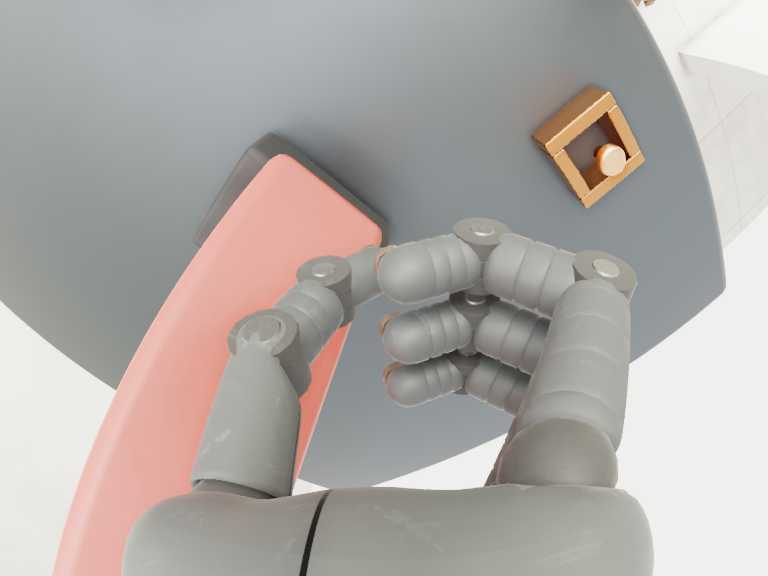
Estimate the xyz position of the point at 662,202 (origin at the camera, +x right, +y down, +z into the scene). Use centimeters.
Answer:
(28.1, -8.6, 26.2)

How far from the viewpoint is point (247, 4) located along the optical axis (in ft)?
0.573

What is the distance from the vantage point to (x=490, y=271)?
0.084 metres

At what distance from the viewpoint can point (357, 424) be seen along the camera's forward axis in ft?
1.640

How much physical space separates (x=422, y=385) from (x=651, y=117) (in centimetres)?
30.4

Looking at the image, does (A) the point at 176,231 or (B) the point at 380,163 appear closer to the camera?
(B) the point at 380,163

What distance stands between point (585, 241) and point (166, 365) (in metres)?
0.343

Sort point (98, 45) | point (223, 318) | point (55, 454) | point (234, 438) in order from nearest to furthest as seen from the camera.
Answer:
point (234, 438) < point (223, 318) < point (98, 45) < point (55, 454)

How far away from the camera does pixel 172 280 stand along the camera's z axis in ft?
1.084

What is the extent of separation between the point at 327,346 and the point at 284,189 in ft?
0.292

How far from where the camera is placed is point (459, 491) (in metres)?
0.038

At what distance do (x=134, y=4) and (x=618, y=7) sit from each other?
381 millimetres

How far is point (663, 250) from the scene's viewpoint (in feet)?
0.973

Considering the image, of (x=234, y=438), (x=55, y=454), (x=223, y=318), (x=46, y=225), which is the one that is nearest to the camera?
(x=234, y=438)

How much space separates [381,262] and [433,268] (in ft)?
0.043

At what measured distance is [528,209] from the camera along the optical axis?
0.278m

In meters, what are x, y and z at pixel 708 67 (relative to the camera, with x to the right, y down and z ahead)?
(1.052, -0.715, 0.593)

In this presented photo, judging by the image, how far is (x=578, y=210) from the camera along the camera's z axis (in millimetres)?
276

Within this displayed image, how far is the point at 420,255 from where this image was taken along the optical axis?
3.22 inches

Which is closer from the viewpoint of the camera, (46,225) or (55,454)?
(46,225)

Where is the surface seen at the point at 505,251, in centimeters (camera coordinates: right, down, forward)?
(3.0, -0.9, 8.2)

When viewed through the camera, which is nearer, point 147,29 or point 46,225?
point 147,29

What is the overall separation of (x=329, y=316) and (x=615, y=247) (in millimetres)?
322
